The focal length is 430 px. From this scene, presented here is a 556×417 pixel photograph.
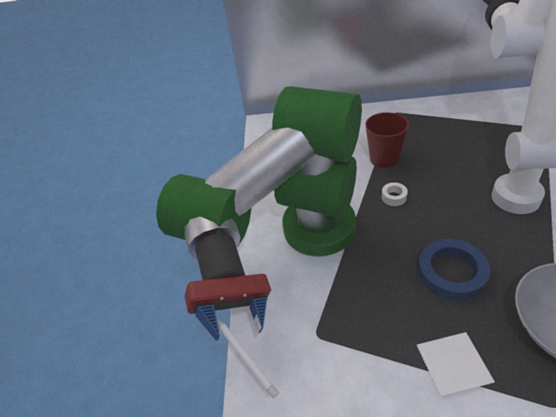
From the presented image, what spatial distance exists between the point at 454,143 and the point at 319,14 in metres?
0.446

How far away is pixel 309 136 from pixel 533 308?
44.3cm

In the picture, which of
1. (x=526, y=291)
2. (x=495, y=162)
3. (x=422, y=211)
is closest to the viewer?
(x=526, y=291)

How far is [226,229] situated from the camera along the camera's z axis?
65.9 centimetres

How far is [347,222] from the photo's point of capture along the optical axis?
0.815 m

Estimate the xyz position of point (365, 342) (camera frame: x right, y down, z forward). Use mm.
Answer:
(139, 212, 679)

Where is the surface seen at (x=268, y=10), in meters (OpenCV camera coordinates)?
(-0.022, -0.476, 1.032)

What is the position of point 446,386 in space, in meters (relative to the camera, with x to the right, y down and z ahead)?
(0.241, 0.254, 0.616)

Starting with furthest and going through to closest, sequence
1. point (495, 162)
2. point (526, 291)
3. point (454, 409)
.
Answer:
point (495, 162), point (526, 291), point (454, 409)

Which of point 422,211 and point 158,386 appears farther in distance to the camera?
point 158,386

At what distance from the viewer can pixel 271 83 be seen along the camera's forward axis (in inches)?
46.01

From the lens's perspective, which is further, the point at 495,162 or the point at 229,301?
the point at 495,162

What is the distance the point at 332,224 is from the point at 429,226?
0.194 meters

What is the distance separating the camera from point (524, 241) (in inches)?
30.76

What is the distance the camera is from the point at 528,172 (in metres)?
0.774

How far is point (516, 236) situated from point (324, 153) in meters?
0.405

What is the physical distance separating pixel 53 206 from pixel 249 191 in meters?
1.878

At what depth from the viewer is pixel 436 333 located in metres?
0.677

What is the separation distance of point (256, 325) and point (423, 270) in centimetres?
31.2

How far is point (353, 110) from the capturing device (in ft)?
2.187

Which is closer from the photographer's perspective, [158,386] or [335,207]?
[335,207]

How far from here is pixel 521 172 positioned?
2.568 feet

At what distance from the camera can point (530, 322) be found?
65.8cm
